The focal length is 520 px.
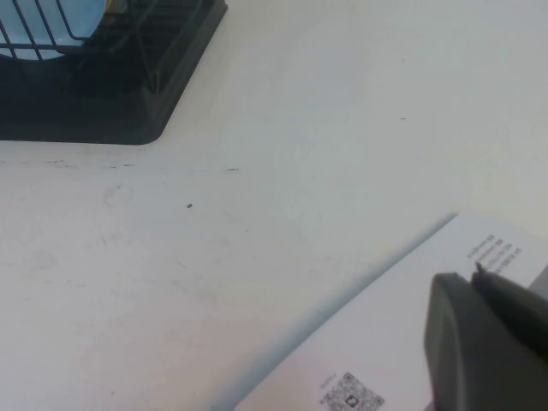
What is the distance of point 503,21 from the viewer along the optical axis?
0.544 metres

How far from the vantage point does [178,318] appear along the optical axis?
0.278 meters

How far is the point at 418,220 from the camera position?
0.323 meters

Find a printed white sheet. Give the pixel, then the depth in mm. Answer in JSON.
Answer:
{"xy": [385, 342], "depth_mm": 254}

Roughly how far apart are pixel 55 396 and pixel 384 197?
224mm

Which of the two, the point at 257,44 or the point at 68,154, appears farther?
the point at 257,44

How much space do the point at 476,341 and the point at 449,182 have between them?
28.2 centimetres

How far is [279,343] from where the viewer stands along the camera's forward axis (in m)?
0.261

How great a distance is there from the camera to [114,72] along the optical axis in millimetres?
411

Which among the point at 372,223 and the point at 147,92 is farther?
the point at 147,92

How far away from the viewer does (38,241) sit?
33.1 cm

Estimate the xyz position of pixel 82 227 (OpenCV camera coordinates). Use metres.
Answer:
(-0.120, 0.010, 0.339)

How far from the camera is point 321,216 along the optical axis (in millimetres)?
332

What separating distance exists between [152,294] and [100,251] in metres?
0.054

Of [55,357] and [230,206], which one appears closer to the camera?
[55,357]

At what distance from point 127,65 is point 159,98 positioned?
0.035 m

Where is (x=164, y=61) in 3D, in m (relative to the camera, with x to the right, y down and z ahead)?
(-0.088, -0.130, 0.448)

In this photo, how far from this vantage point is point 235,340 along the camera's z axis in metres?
0.264
